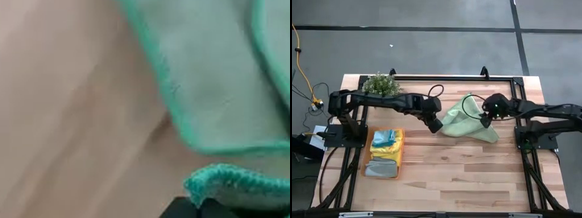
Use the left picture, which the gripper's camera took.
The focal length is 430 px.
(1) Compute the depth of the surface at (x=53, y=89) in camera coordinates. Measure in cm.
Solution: 21.9 cm
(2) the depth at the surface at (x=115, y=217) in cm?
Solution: 21.0 cm
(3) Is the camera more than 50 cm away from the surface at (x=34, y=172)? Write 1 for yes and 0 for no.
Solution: 0
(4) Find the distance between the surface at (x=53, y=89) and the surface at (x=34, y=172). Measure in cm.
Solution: 4.3 cm
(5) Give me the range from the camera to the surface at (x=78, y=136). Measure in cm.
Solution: 21.6 cm
